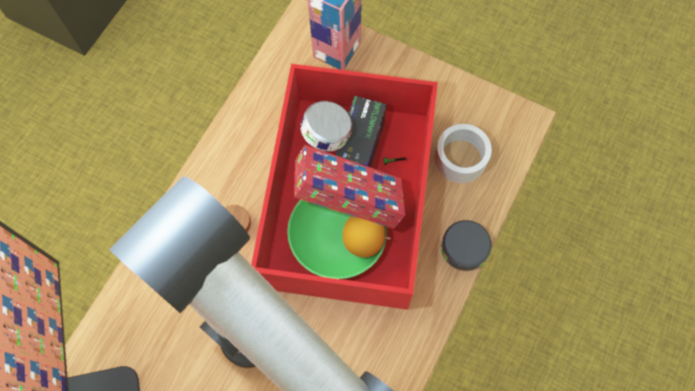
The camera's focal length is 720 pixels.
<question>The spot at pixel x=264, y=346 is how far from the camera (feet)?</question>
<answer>~1.8 ft</answer>
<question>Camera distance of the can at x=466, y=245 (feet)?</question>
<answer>~4.0 ft</answer>
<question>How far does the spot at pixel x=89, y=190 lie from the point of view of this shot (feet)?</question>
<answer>~7.6 ft</answer>
